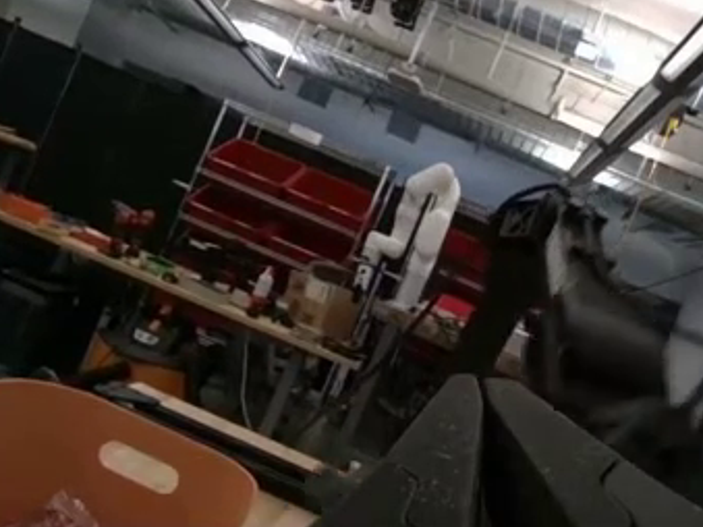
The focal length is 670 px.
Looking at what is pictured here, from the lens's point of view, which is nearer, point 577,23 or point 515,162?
point 577,23

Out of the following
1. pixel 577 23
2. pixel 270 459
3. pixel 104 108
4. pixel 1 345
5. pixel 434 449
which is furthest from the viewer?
pixel 104 108

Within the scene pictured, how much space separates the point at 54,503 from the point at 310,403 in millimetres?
2841

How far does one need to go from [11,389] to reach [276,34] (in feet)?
16.01

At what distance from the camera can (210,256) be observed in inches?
138.28

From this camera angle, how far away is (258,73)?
205.69 inches

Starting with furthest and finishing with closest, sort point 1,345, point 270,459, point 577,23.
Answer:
point 577,23, point 1,345, point 270,459

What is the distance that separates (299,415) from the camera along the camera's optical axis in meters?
3.26

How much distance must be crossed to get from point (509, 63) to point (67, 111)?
9.533 ft

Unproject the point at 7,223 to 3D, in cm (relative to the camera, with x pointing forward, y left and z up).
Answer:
(308.9, 148.1, 17.1)

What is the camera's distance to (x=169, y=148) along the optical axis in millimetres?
4534

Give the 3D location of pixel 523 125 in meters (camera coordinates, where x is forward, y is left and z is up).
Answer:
(4.752, -1.241, 0.988)

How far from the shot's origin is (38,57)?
4631 mm

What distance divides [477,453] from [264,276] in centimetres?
328.1

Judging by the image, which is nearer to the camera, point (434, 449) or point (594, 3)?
point (434, 449)

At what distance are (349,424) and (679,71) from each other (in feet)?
7.17

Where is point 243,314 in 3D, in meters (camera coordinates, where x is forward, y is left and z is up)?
(2.855, 0.439, -0.214)

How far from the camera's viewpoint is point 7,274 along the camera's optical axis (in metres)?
2.81

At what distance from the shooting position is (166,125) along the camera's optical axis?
4568mm

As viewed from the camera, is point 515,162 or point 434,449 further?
point 515,162

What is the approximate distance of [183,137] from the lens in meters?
4.55

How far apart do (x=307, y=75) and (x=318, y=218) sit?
1563 millimetres

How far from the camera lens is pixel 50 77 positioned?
460.8 centimetres
